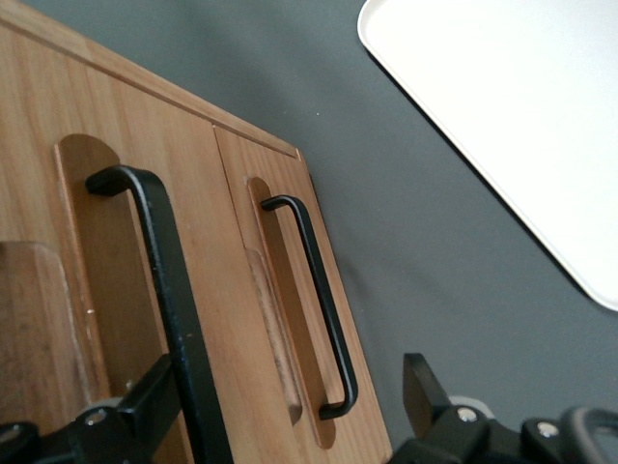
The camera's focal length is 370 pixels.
- Find the real distance, not the image one, between the spot at pixel [173, 372] and the spot at pixel [193, 15]. In m, please. Answer in JSON.
- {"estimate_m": 0.490}
- which of the spot at pixel [528, 169] and the spot at pixel [139, 309] does the camera see from farther away
Answer in JSON.
- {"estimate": "spot at pixel [528, 169]"}
- For the spot at pixel [199, 389] and the spot at pixel [193, 15], which is farther from the camera? Answer in JSON.
- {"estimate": "spot at pixel [193, 15]"}
- Tell me: the spot at pixel [173, 372] or the spot at pixel [493, 157], which is nearer the camera? Answer in JSON.
- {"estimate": "spot at pixel [173, 372]"}
- The spot at pixel [98, 173] — depth? In m, please. Answer in JSON.
- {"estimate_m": 0.145}
